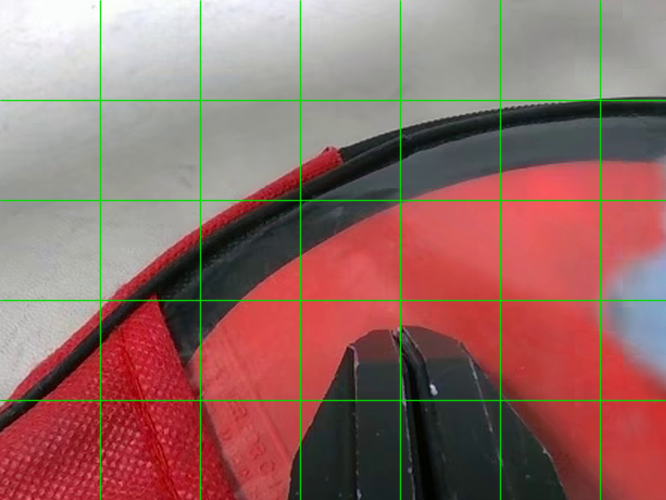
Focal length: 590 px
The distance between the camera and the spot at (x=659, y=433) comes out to 9 cm.
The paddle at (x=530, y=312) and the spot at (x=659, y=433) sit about 3 cm from each other.
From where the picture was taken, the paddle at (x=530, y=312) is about 11 cm away.
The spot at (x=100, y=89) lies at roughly 18 cm from the camera.
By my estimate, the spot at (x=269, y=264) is 12 cm from the camera.
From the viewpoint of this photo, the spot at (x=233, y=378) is 11 cm away.
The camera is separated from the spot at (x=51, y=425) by 10 cm.
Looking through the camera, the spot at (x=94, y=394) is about 10 cm away.
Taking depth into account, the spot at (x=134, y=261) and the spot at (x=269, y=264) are 4 cm apart.
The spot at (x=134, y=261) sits 14 cm from the camera.
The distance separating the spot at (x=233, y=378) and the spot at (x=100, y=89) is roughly 11 cm.
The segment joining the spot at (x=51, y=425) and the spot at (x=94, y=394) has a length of 1 cm.
